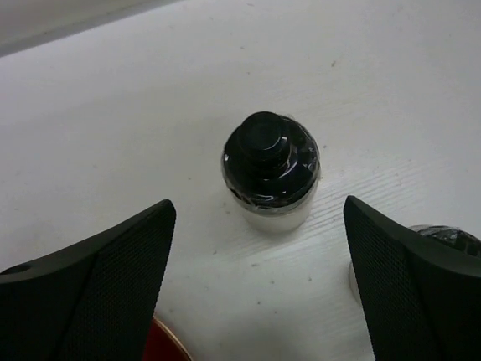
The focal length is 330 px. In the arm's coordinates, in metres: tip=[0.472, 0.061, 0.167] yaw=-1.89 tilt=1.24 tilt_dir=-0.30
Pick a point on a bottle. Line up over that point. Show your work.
Bottle: pixel (271, 162)
Going straight down, the gripper lands at: (276, 245)
Error right in the image: about 0.005 m
Error up in the image: about 0.025 m
Image right, in the arm's axes = (cos(yaw), sin(yaw)) = (cos(-1.89), sin(-1.89)) = (-0.314, -0.949)
Image up, in the arm's axes = (-sin(yaw), cos(yaw)) = (0.949, -0.314)
Move = error right * image right + error up * image up = 0.005 * (-0.314, -0.949) + 0.025 * (0.949, -0.314) = (0.022, -0.013) m
New position = tip + move = (0.472, 0.061) + (0.022, -0.013) = (0.494, 0.048) m
Length of the move = sqrt(0.022^2 + (-0.013)^2) = 0.026 m
Lined up already (within 0.02 m)? 0.026 >= 0.02, so no
